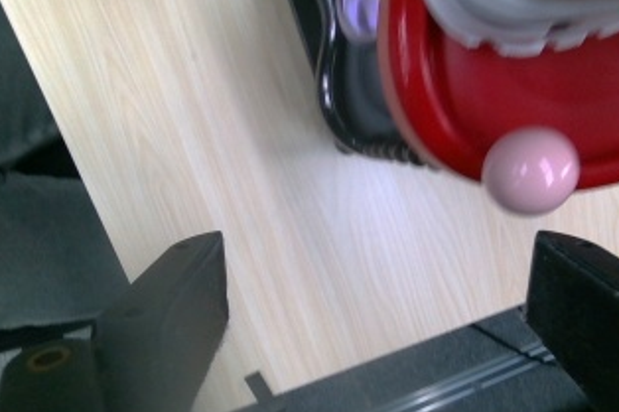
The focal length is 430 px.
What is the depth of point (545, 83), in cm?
16.8
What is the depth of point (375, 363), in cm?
131.5
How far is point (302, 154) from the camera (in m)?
0.470
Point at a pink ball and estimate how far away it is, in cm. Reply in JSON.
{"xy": [531, 170], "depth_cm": 14.2}
